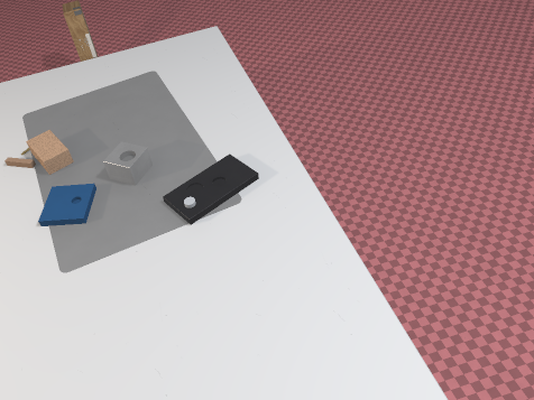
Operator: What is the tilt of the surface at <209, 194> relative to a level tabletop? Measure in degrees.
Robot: 1 deg
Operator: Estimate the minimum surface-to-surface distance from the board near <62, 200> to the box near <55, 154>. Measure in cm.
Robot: 6.1 cm
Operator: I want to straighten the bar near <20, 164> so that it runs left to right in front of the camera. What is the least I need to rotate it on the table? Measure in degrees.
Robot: 13 deg
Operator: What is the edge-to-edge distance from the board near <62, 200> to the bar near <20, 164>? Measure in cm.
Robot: 11.2 cm
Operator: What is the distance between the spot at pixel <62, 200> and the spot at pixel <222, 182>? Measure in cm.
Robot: 32.7 cm
